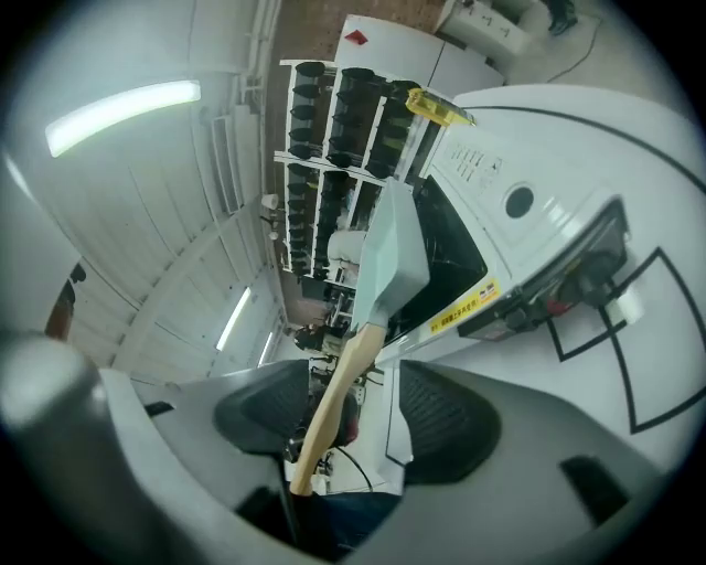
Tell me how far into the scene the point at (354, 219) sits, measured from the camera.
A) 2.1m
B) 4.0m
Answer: A
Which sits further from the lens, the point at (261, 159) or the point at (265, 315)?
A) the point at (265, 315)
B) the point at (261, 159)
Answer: A
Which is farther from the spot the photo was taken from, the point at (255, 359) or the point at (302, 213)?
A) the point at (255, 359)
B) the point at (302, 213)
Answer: A
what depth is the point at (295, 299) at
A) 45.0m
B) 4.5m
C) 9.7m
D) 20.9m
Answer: B
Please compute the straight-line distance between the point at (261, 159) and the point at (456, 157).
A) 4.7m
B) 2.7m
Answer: B
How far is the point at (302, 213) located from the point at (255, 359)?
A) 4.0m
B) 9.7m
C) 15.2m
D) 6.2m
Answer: A
